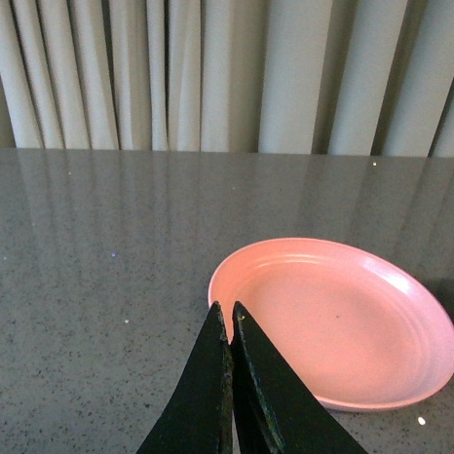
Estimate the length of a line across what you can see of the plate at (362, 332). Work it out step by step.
Actual span ≈ 19.5 cm
Edge pixels: (237, 250), (438, 390)
Span in pixels = √((438 − 237)² + (390 − 250)²) = 245 px
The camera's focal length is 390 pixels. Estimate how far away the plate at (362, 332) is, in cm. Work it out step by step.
Depth = focal length × actual span / span in pixels = 390 × 19.5 / 245 = 31.0 cm
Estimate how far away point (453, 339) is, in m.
0.29
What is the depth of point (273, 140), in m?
0.71
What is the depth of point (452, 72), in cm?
62.9
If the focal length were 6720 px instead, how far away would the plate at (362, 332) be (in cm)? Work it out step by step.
Depth = focal length × actual span / span in pixels = 6720 × 19.5 / 245 = 534.9 cm
